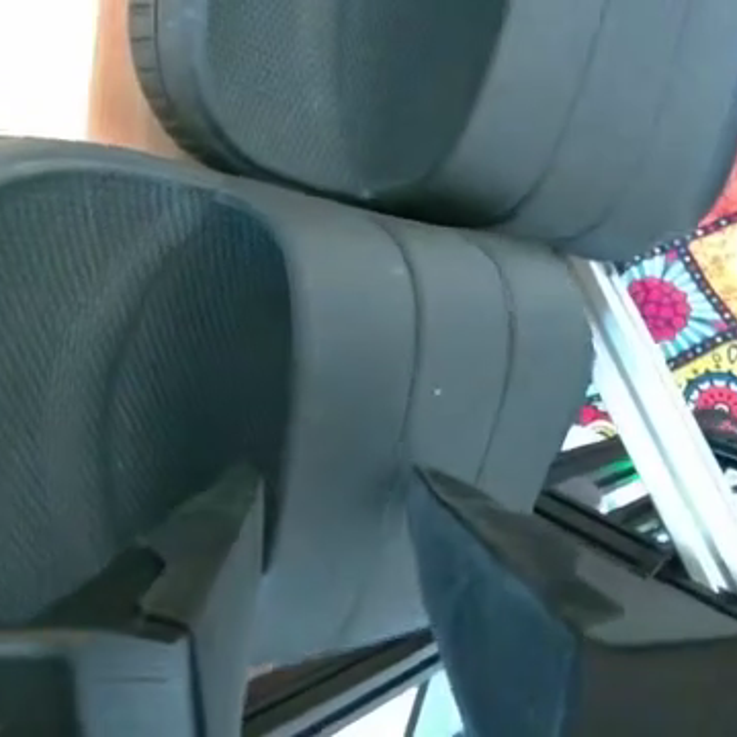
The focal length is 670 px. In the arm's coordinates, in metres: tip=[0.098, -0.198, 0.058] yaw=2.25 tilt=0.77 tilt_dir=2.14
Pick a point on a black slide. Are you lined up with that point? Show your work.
Black slide: at (306, 320)
Where the gripper would land if lowered vertically: (316, 477)
Gap right in the image ~ 0.001 m
Gap up in the image ~ 0.026 m
Image right, in the arm's axes = (cos(yaw), sin(yaw)) = (cos(2.25), sin(2.25)) = (-0.628, 0.778)
Image up, in the arm's axes = (-sin(yaw), cos(yaw)) = (-0.778, -0.628)
Move = gap right * image right + gap up * image up = 0.001 * (-0.628, 0.778) + 0.026 * (-0.778, -0.628) = (-0.021, -0.016) m
New position = tip + move = (0.098, -0.198) + (-0.021, -0.016) = (0.077, -0.214) m
Distance to move = sqrt((-0.021)**2 + (-0.016)**2) = 0.026 m
Lined up (within 0.02 m)? 0.026 >= 0.02, so no
